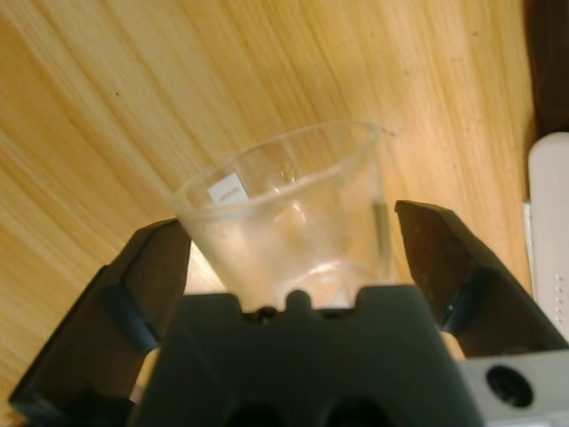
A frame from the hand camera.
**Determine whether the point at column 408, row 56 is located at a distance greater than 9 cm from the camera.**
Yes.

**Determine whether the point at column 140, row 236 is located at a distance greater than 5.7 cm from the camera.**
Yes.

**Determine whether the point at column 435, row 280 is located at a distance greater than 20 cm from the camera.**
No.

